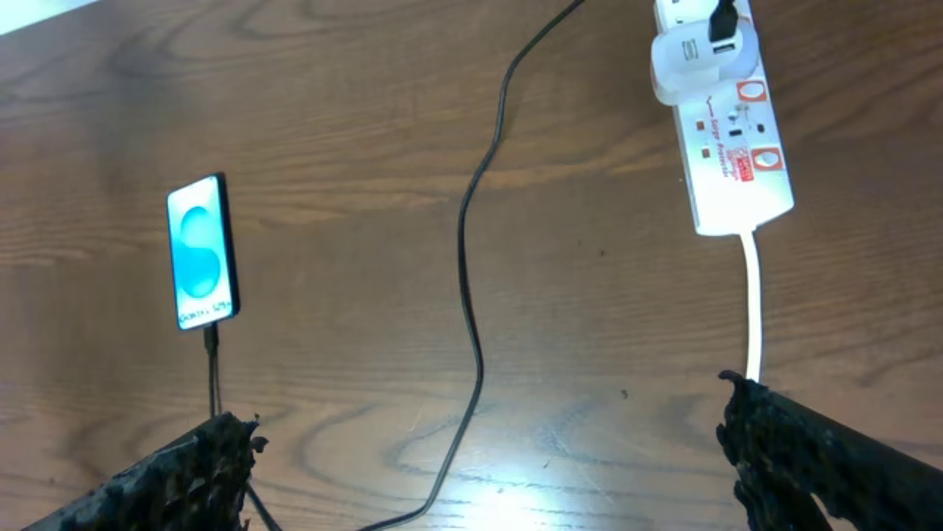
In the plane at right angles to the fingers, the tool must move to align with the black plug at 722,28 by 17.7 centimeters to the right and 8.3 centimeters up.
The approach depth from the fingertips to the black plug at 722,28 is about 29.9 centimeters.
